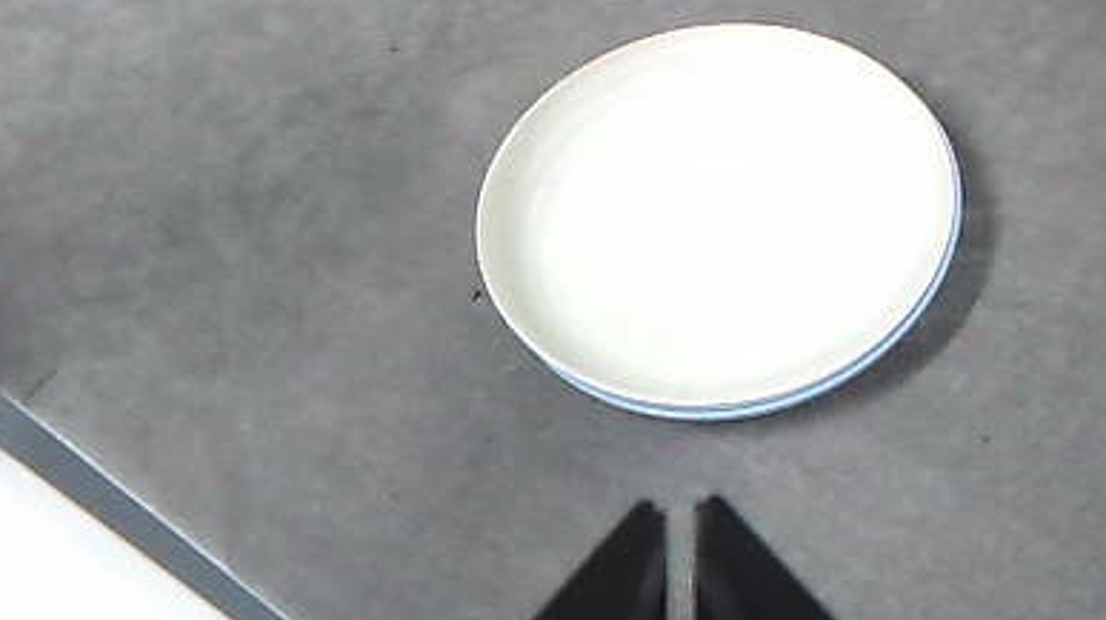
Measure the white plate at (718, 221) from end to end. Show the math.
True size ≈ 20.4 cm
Endpoints: (478, 221), (958, 221)
Size in pixels = 958 − 478 = 480 px
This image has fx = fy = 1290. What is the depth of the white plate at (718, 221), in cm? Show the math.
Distance = focal length × true size ÷ size in pixels = 1290 × 20.4 ÷ 480 = 54.8 cm
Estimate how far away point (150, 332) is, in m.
0.60
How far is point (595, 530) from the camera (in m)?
0.49
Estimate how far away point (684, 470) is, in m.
0.50
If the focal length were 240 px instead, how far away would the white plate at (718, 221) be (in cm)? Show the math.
Distance = focal length × true size ÷ size in pixels = 240 × 20.4 ÷ 480 = 10.2 cm
